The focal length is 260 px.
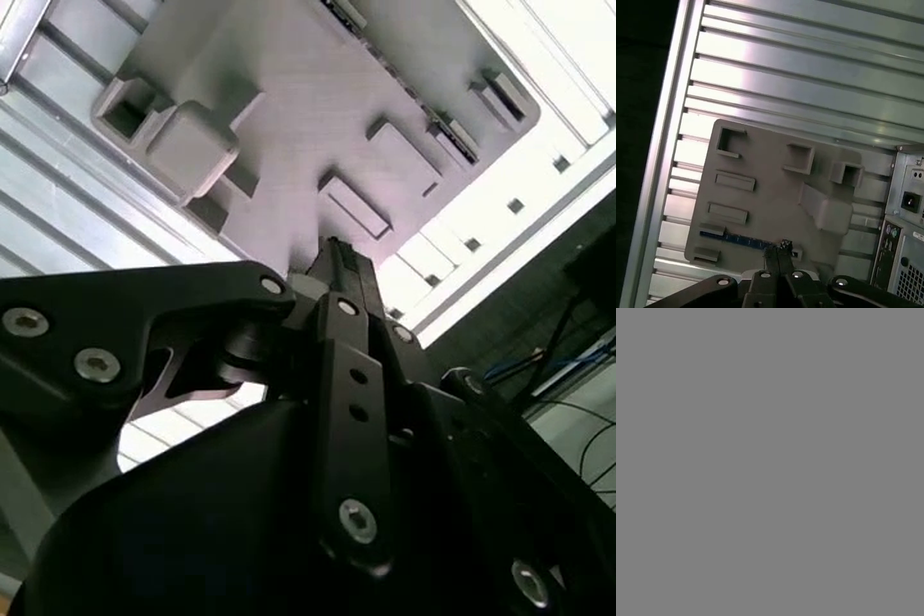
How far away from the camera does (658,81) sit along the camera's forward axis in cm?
112.4

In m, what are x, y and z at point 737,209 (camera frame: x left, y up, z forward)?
(0.046, -0.077, 0.352)

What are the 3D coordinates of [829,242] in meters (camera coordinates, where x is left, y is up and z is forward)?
(-0.086, -0.129, 0.369)

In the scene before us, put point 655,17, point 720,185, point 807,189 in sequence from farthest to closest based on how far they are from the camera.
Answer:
point 655,17, point 720,185, point 807,189

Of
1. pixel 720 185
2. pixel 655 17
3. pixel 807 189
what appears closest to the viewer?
pixel 807 189

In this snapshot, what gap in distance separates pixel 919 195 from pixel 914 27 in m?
0.244

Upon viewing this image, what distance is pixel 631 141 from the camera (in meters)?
1.122

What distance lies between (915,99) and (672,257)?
0.423m

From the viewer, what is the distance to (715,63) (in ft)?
1.195

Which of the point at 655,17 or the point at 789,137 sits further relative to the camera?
the point at 655,17

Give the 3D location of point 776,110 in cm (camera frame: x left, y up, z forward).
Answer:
(-0.9, 6.3, 36.9)

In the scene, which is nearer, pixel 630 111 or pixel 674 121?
pixel 674 121

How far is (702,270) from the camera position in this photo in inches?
14.27

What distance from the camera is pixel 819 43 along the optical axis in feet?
1.219

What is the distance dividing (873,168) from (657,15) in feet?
3.855

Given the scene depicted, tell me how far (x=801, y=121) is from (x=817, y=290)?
0.952 feet

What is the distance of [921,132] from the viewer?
1.251ft

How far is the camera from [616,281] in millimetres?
1122

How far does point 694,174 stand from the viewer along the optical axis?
36.2 cm

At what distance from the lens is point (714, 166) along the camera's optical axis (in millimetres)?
357

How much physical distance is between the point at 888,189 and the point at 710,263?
274 mm

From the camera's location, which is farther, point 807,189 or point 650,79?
point 650,79

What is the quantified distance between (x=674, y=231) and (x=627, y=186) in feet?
3.002
